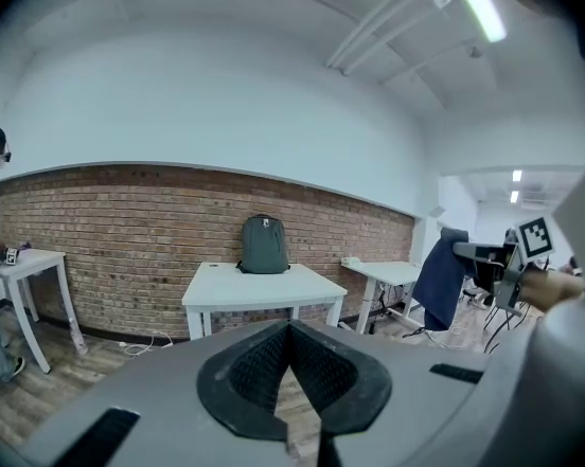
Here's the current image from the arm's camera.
Prompt: Give me the difference in range between the spot at pixel [297, 214] and the spot at pixel [229, 244], the first being farther.
Response: around 20.0 cm

Prompt: Give me the difference in range between the spot at pixel [352, 105] and the spot at pixel [200, 248], the first being farther.
Response: around 26.3 cm

Prompt: Give me the difference in range between the spot at pixel [385, 108] and the spot at pixel [262, 289], the first being farther.
Response: around 78.8 cm

Prompt: Measure how far the spot at pixel [200, 248] and the spot at pixel [385, 108] are from each other.
Response: around 245.6 cm

Prompt: Estimate, in the real 3D scene, the distance from the spot at pixel [262, 289] to the spot at pixel [352, 105].
Response: around 181.7 cm

Prompt: Depth of the spot at pixel [190, 275] from the viewer?
Response: around 102.5 cm

